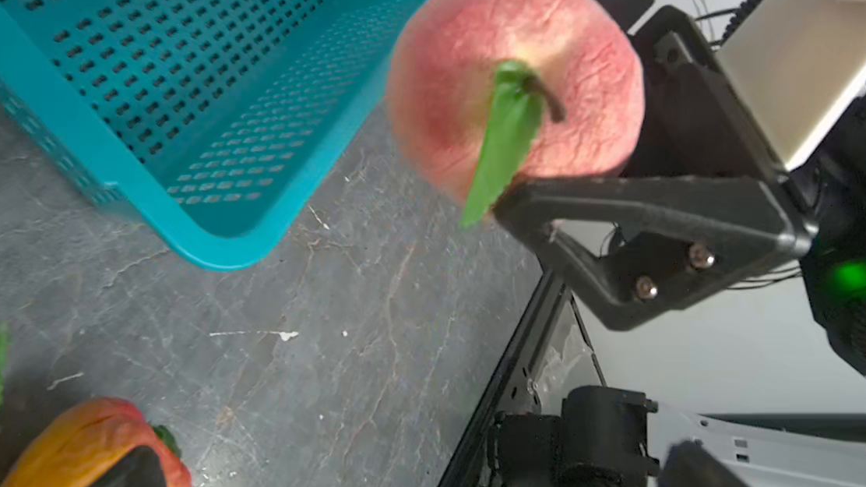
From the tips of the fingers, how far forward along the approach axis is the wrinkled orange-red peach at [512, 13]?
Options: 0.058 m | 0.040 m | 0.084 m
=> 0.084 m
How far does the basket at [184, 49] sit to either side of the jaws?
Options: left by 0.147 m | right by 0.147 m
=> left by 0.147 m
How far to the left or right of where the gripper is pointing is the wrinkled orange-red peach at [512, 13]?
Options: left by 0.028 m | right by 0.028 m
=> right by 0.028 m
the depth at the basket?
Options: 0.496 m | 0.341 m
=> 0.341 m
